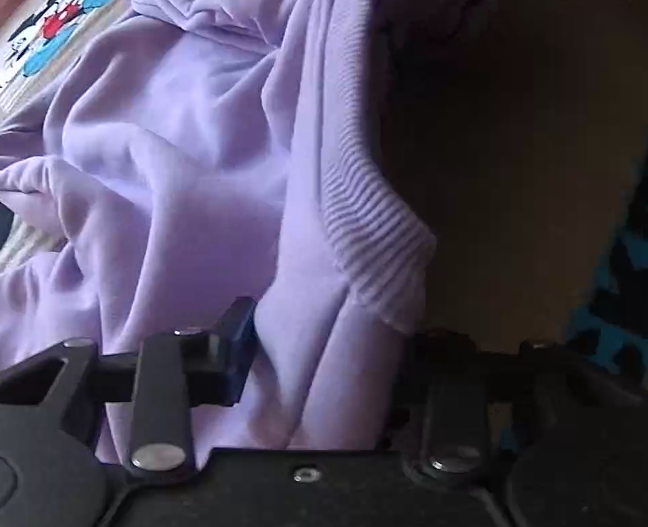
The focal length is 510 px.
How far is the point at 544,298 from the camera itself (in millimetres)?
151

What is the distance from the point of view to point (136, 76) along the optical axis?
0.946 ft

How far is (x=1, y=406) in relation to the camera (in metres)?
0.066

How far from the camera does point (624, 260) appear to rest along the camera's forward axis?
143 mm

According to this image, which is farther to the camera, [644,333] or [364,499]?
[644,333]

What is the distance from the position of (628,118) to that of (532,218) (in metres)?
0.058

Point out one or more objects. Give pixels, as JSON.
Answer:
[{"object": "purple sweatshirt", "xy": [183, 134]}]

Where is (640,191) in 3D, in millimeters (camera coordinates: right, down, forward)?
(109, -21, 148)

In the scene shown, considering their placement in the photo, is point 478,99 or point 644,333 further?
point 478,99

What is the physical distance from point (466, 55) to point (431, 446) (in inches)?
7.39

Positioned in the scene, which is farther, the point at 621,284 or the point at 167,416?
the point at 621,284

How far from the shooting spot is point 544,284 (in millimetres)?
153

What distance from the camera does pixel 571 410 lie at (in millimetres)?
69

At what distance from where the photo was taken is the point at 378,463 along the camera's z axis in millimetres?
63

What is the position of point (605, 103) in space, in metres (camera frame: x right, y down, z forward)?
(0.111, -0.058, 0.167)

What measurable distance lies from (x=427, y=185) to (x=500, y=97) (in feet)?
0.164

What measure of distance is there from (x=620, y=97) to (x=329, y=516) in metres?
0.184

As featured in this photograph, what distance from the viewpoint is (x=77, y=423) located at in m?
0.072
